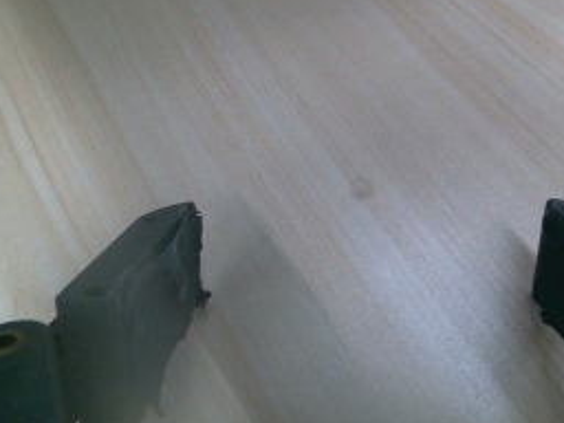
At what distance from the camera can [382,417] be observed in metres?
0.094

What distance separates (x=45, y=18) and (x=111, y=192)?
0.072 metres

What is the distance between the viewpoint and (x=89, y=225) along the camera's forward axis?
12.2 cm

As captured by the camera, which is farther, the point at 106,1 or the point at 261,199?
the point at 106,1

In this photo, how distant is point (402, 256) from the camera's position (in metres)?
0.107

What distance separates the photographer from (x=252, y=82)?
13.4cm

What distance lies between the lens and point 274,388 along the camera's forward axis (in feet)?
0.325

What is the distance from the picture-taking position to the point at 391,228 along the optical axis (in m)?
0.110

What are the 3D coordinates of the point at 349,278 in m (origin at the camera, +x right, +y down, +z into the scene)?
(0.015, 0.015, 0.106)

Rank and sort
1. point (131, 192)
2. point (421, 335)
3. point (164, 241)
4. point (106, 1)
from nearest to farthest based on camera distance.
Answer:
1. point (164, 241)
2. point (421, 335)
3. point (131, 192)
4. point (106, 1)

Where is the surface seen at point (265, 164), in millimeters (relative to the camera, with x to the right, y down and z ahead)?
(-4, -12, 122)

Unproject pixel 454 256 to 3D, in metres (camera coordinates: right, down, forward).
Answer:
(0.039, 0.010, 0.105)

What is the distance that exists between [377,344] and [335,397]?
1.4cm

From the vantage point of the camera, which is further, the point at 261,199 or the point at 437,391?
the point at 261,199

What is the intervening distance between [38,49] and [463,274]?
0.139 meters

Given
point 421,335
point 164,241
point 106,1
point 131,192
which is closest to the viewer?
point 164,241

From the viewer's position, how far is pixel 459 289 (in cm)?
10.2

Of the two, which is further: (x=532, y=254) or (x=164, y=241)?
(x=532, y=254)

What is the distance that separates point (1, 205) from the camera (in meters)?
0.128

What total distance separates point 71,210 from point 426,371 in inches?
3.64

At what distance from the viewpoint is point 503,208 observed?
108mm

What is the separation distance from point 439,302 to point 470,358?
0.041 feet

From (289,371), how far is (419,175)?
5.5 cm
